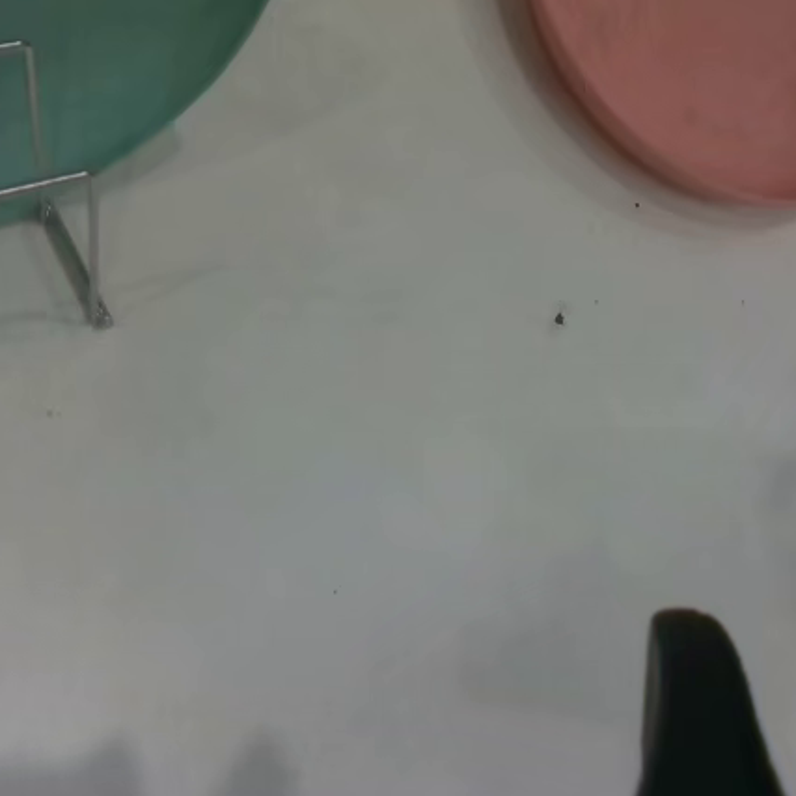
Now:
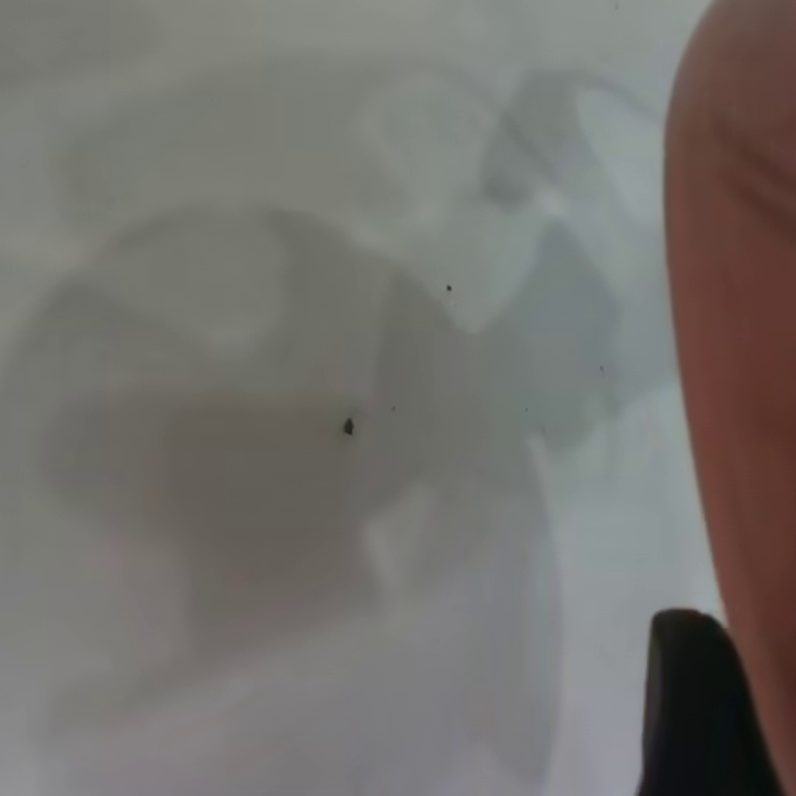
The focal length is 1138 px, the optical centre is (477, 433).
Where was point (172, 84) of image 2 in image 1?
[406, 120]
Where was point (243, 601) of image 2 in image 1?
[495, 461]
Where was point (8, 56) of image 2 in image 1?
[298, 128]
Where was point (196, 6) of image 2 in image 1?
[417, 62]
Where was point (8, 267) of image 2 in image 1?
[314, 261]
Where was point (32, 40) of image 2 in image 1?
[311, 114]
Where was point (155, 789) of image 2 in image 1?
[447, 581]
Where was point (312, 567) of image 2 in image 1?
[544, 437]
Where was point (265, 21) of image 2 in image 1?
[468, 59]
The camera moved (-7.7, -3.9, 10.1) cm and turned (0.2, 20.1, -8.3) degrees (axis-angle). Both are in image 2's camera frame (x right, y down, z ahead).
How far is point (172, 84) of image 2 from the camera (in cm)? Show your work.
Same point in image 1: (406, 120)
Lens distortion: small
Without the rotation = (406, 120) rotated by (-0.2, -20.1, 8.3) degrees = (32, 61)
Shift in x = 32 - 172 = -140 px
Pixels from centre = 32 - 477 = -445 px
Depth = (focal length · move right - pixels from centre · move ahead) / shift = (1138 · (-7.7) - (-445) · 10.1) / (-140) = (-8762.6 - (-4494.5)) / (-140) = -4268.1 / (-140) = 30.5 cm
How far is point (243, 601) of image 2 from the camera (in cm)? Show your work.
Same point in image 1: (495, 461)
Lens distortion: small
Without the rotation = (495, 461) rotated by (-0.2, -20.1, 8.3) degrees = (77, 439)
Shift in x = 77 - 243 = -166 px
Pixels from centre = 77 - 477 = -400 px
Depth = (focal length · move right - pixels from centre · move ahead) / shift = (1138 · (-7.7) - (-400) · 10.1) / (-166) = (-8762.6 - (-4040)) / (-166) = -4722.6 / (-166) = 28.4 cm
